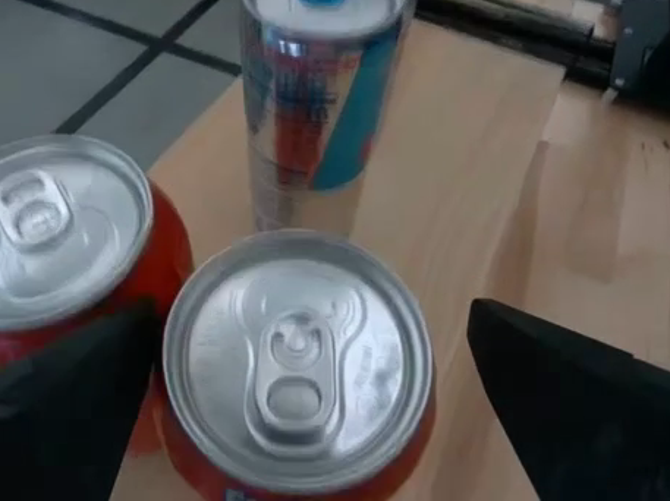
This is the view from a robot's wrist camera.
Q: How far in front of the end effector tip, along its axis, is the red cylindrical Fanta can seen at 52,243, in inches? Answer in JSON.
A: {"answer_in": 0.5}
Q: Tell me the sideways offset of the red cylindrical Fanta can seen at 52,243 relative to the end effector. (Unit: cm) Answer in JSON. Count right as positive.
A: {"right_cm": -6.7}
